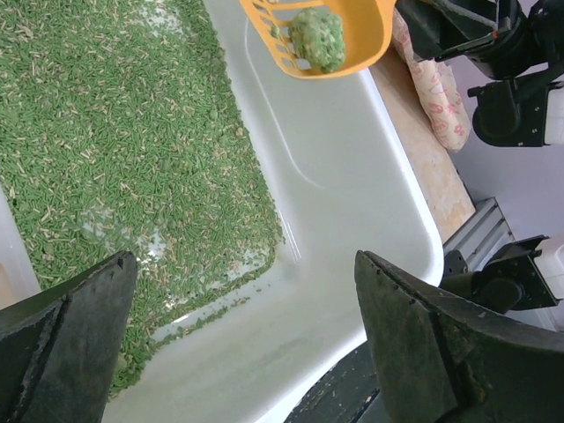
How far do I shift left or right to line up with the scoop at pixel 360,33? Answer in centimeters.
right: 7.5 centimeters
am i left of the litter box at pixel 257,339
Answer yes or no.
yes
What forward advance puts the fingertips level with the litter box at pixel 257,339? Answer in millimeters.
~58 millimeters
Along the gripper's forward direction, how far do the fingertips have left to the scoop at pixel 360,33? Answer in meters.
~0.164 meters
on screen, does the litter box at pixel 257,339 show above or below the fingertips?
below
